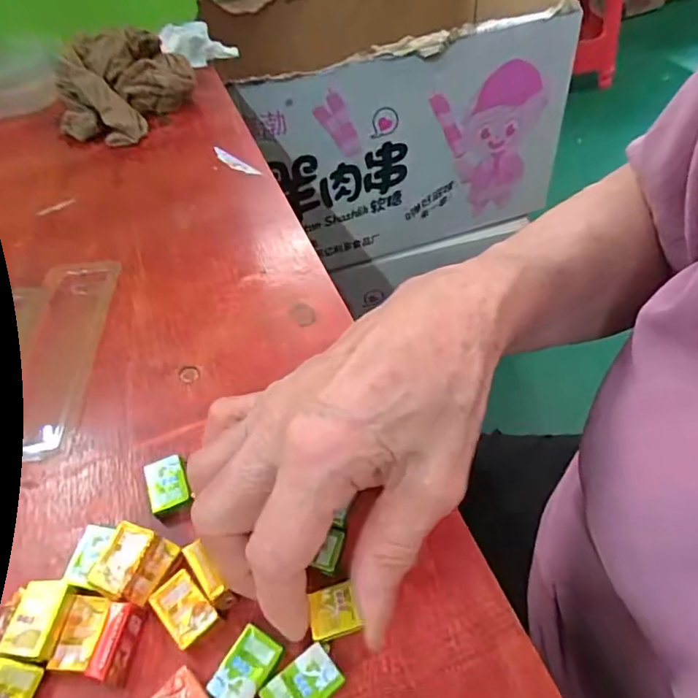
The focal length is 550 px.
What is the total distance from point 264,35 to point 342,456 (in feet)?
3.40

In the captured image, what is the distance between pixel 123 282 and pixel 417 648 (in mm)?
259

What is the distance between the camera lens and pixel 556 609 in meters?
0.30

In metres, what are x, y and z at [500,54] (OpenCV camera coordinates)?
(0.192, -0.374, 0.695)

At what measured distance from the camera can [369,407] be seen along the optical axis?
0.18 meters

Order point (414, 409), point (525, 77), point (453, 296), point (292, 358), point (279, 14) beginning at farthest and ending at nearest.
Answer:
point (279, 14) → point (525, 77) → point (292, 358) → point (453, 296) → point (414, 409)

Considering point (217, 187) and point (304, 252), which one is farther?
point (217, 187)

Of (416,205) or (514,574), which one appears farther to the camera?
(416,205)

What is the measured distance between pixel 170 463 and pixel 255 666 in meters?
0.09

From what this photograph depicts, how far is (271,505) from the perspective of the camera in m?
0.18

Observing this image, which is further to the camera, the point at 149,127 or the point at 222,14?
the point at 222,14

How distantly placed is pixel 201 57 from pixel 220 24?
0.45 meters

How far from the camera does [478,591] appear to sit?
0.692 feet

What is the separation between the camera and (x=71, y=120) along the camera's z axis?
1.497 ft

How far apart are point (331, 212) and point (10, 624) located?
66.8 cm

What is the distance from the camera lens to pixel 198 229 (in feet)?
1.22

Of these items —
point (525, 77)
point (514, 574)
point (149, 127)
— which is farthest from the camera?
point (525, 77)

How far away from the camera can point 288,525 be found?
0.17m

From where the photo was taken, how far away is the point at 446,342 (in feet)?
0.63

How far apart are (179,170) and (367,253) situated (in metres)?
0.48

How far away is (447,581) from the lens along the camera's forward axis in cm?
21.4

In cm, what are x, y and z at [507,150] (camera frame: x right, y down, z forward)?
(23.9, -29.8, 82.4)

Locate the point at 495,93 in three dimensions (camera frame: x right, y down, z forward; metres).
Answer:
(0.196, -0.343, 0.733)
